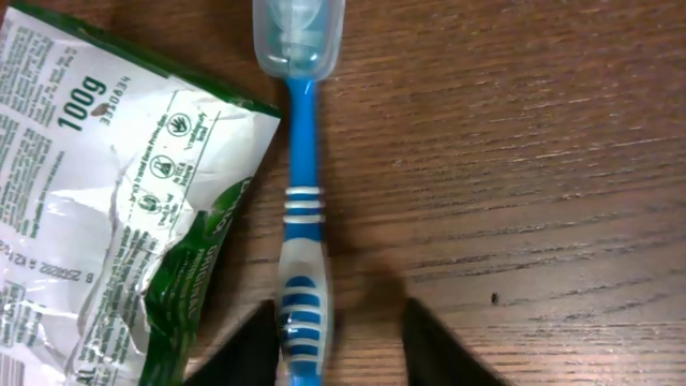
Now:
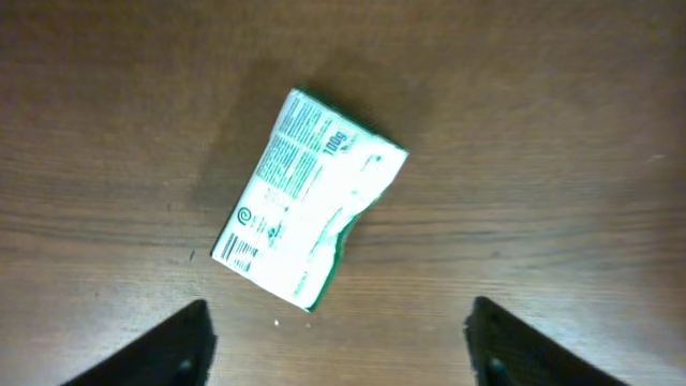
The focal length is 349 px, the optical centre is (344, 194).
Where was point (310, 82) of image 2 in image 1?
[111, 20]
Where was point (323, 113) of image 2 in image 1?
[55, 42]
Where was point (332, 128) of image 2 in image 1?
[75, 70]
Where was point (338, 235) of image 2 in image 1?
[129, 297]
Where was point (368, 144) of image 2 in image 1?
[157, 95]
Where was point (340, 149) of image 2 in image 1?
[93, 114]
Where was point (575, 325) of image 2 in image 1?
out of view
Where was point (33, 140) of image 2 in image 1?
out of view
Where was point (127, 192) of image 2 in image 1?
out of view
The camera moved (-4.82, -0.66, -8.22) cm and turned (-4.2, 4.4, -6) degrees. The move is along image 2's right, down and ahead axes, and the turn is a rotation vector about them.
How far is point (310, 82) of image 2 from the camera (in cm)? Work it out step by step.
In image 1: (111, 20)
Lens distortion: small
Corrected for the turn = (111, 20) rotated by (4.2, -4.4, 6) degrees = (82, -52)
Disparity in x = 82 − 310 = -228 px
Pixels from centre = 82 − 344 = -262 px
Depth = (focal length × move right − pixels from centre × move ahead) / disparity = (349 × (-4.82) − (-262) × (-8.22)) / (-228) = (-1682.18 − 2153.64) / (-228) = -3835.82 / (-228) = 16.8 cm
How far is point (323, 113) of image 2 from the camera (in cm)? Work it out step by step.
In image 1: (55, 42)
Lens distortion: small
Corrected for the turn = (55, 42) rotated by (4.2, -4.4, 6) degrees = (15, -37)
Disparity in x = 15 − 323 = -308 px
Pixels from centre = 15 − 344 = -329 px
Depth = (focal length × move right − pixels from centre × move ahead) / disparity = (349 × (-4.82) − (-329) × (-8.22)) / (-308) = (-1682.18 − 2704.38) / (-308) = -4386.56 / (-308) = 14.2 cm
